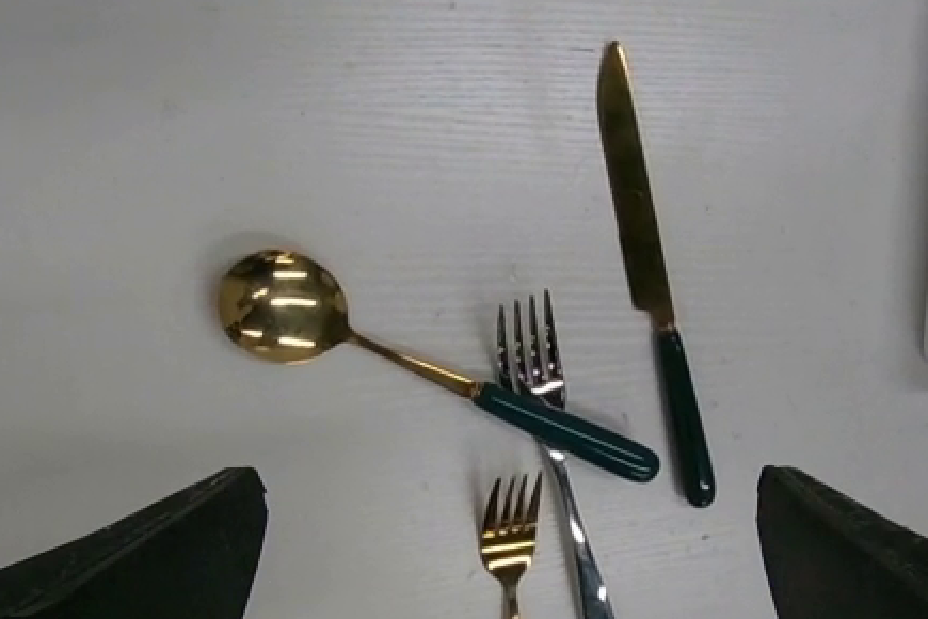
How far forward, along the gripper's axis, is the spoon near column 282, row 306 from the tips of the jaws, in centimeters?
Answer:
About 12.3 cm.
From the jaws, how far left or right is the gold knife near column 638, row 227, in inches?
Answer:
Right 1.9 in.
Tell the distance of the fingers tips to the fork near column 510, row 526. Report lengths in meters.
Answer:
About 0.200 m.
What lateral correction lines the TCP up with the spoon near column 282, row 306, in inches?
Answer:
Left 3.2 in.
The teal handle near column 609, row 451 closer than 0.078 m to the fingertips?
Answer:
No.
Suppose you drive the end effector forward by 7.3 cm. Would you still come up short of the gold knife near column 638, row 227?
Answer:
Yes.
